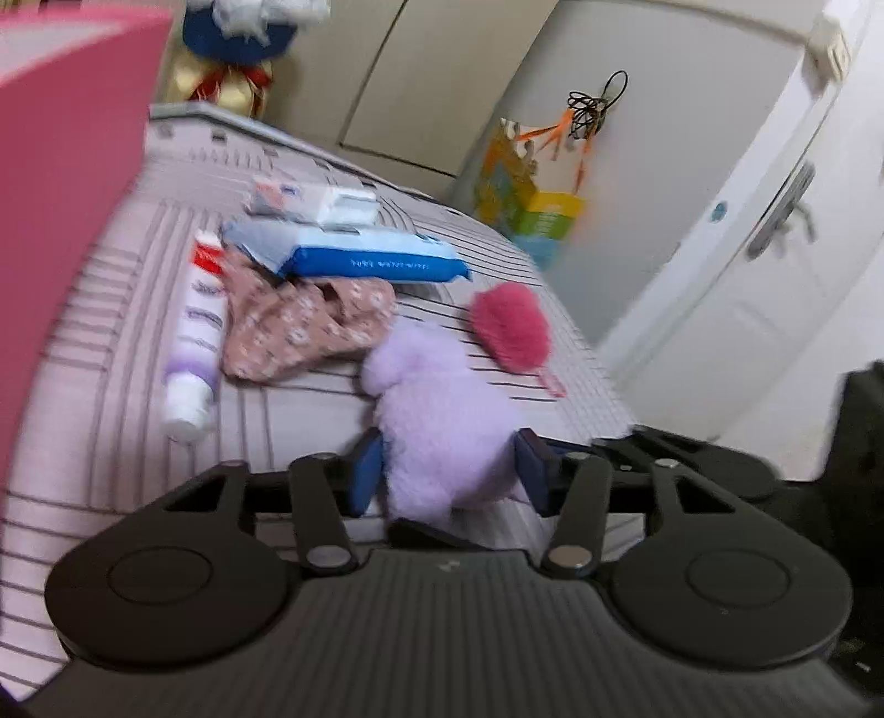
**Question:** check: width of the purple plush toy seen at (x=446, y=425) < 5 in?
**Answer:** Yes

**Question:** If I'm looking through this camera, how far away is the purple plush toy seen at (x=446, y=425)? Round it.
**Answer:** About 0.14 m

